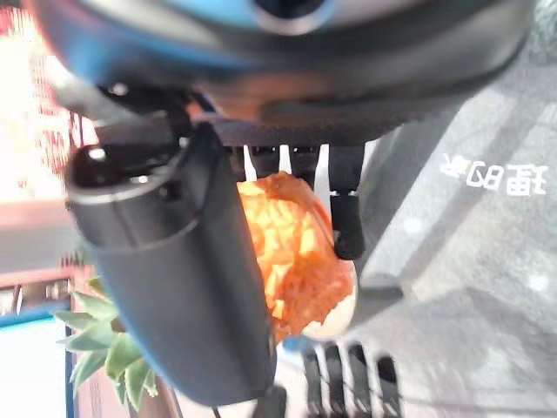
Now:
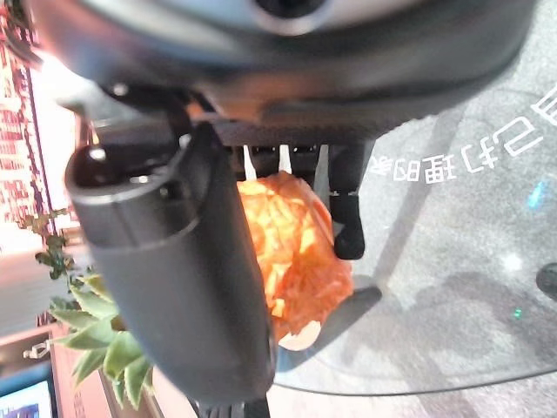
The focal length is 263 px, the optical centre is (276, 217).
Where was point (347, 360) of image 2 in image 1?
hidden
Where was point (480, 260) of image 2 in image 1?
[521, 280]
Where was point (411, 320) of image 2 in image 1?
[430, 326]
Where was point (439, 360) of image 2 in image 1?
[453, 370]
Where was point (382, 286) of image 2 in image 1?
[405, 288]
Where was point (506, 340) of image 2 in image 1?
[530, 365]
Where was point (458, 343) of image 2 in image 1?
[477, 358]
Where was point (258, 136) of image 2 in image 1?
on the gripper
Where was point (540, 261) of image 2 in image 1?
out of view
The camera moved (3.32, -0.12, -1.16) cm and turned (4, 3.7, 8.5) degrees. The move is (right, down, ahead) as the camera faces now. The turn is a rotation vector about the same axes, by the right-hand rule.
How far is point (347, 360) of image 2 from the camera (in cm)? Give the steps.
Match in image 1: hidden, so can't triangulate
Estimated depth: about 78.1 cm
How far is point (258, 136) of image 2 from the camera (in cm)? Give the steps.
Match in image 1: it moves with the camera, so can't triangulate
Estimated depth: about 9.3 cm
